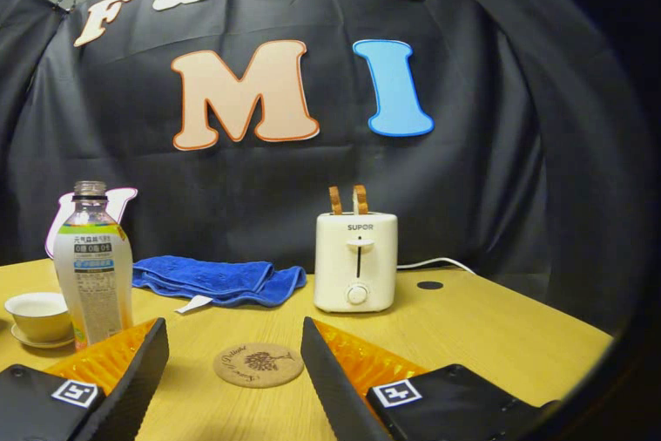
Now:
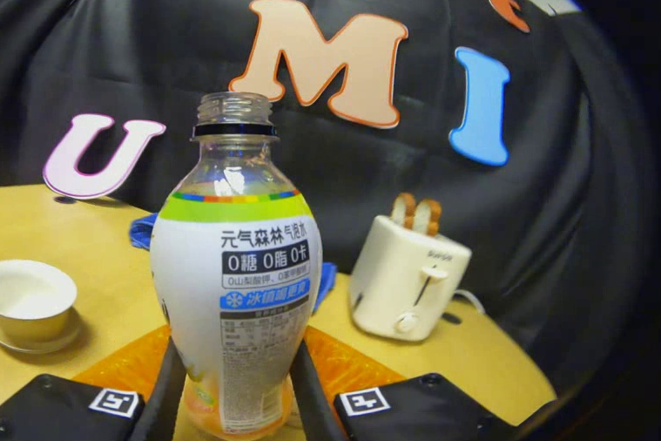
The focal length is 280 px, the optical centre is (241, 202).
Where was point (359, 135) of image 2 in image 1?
[290, 151]
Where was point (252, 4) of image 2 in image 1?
[174, 64]
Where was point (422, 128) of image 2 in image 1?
[343, 126]
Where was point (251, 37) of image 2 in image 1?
[180, 95]
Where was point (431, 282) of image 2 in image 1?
[363, 252]
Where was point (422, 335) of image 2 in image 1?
[384, 304]
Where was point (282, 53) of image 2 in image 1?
[207, 102]
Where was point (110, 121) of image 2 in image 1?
hidden
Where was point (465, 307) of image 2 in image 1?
[447, 272]
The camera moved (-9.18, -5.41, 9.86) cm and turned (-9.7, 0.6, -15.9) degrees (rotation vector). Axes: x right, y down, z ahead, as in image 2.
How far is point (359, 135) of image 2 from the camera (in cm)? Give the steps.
Same point in image 1: (290, 151)
Lens distortion: too large to triangulate
Depth by eye: about 56.8 cm
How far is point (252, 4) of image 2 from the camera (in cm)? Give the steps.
Same point in image 1: (174, 64)
Lens distortion: too large to triangulate
Depth by eye: about 57.5 cm
